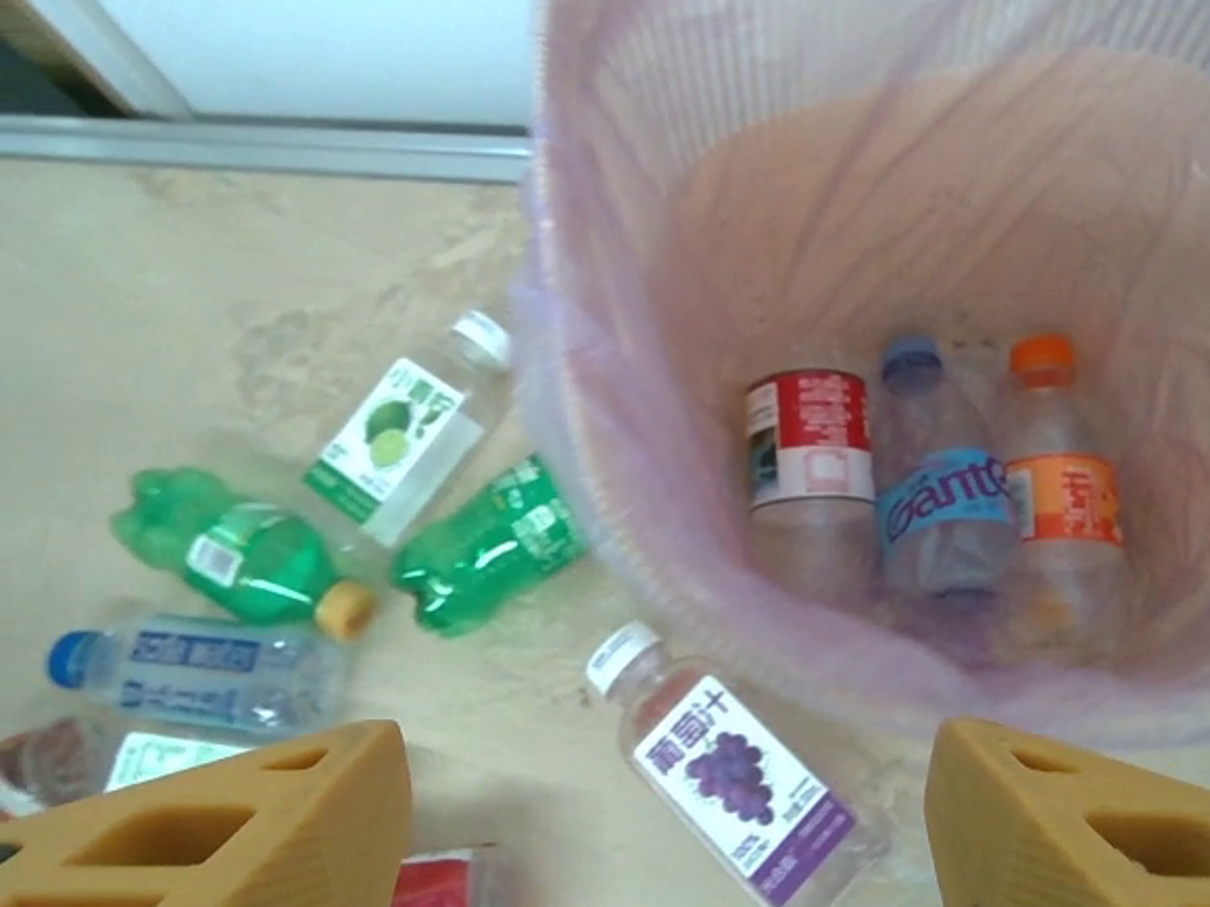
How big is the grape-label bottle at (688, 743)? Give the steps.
Actual size ~ 15.2 cm
Edge pixels: (595, 656), (843, 889)
Size in the image = sqrt((843 - 595)**2 + (889 - 656)**2) = 340 px
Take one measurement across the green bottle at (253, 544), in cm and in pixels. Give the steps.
Actual size ~ 5.8 cm
Edge pixels: (223, 605), (273, 507)
Size in the image = sqrt((273 - 223)**2 + (605 - 507)**2) = 110 px
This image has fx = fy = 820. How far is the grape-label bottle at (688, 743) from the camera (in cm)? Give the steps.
Depth = focal length * actual size / size in the image = 820 * 15.2 / 340 = 36.7 cm
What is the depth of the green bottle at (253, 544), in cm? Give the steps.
Depth = focal length * actual size / size in the image = 820 * 5.8 / 110 = 43.2 cm
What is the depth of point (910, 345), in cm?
44.9
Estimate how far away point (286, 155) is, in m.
0.620
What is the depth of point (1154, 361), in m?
0.360
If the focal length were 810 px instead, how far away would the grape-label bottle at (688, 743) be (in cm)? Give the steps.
Depth = focal length * actual size / size in the image = 810 * 15.2 / 340 = 36.2 cm
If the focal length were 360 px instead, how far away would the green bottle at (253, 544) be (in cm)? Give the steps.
Depth = focal length * actual size / size in the image = 360 * 5.8 / 110 = 19.0 cm
